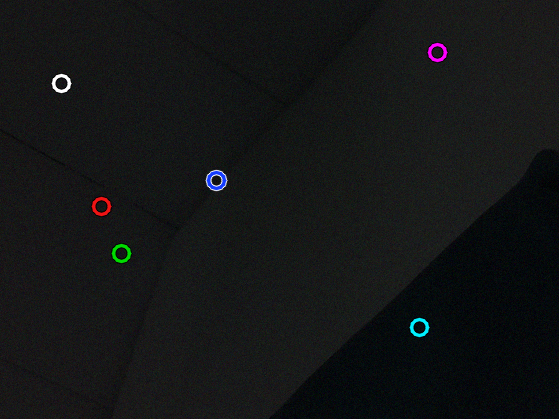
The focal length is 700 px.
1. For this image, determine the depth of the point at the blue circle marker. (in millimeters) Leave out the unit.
1249
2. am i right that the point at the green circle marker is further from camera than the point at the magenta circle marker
yep
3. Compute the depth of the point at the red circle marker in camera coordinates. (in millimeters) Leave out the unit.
1274
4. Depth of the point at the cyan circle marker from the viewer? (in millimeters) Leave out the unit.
496
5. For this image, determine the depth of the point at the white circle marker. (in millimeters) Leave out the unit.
1134
